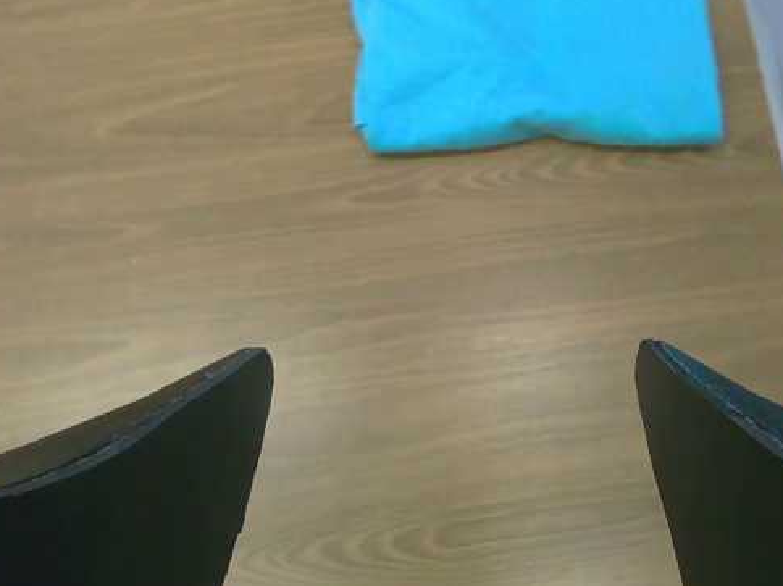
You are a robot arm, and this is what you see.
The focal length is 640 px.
1. Is it a move to the right to line the TCP up with the cloth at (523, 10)?
Yes
2. What is the projected distance from the fingertips to the cloth along the approach direction (inches)? Roughly is fine.
Moving straight along its axis, the tool tip reaches the level of the cloth after 13 inches.
